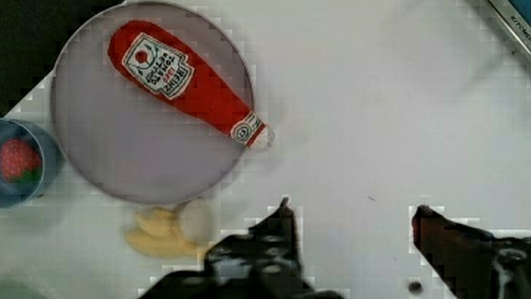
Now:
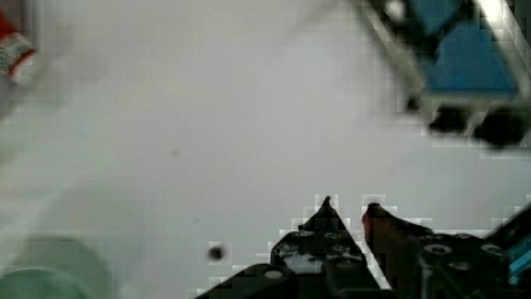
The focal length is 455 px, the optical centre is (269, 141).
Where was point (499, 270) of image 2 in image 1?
on the gripper
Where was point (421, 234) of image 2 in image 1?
on the gripper
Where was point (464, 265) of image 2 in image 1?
on the gripper
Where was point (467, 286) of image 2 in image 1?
on the gripper
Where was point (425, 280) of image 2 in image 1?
on the gripper
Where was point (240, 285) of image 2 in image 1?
on the gripper
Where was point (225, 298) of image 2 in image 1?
on the gripper
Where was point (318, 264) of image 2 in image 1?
on the gripper
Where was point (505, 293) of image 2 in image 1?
on the gripper
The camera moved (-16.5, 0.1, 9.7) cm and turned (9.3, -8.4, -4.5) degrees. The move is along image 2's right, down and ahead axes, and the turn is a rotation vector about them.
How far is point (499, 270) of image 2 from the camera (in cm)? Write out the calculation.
In image 1: it moves with the camera, so can't triangulate
Depth ≈ 11.4 cm
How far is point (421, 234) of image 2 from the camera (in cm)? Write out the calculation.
In image 1: it moves with the camera, so can't triangulate
Depth ≈ 13.8 cm
